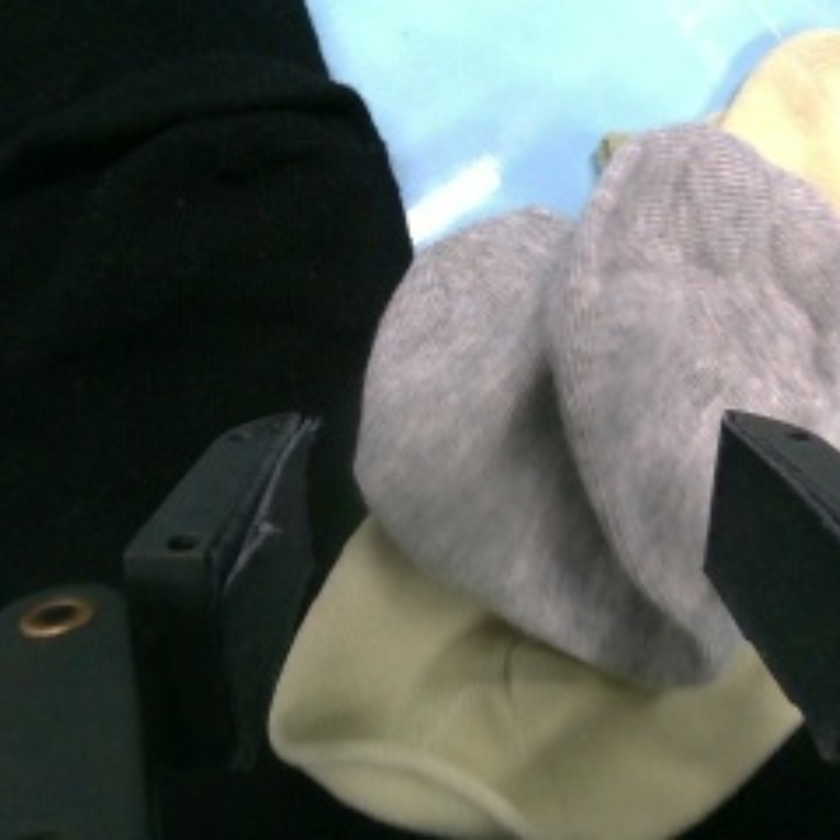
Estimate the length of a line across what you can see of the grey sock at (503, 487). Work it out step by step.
True size ≈ 6.6 cm
Opposite edges: (436, 246), (546, 640)
Size in pixels = sqrt((546 - 436)^2 + (640 - 246)^2) = 409 px
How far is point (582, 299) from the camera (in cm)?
10.1
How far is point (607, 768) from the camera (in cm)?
11.4
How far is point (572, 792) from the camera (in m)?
0.110
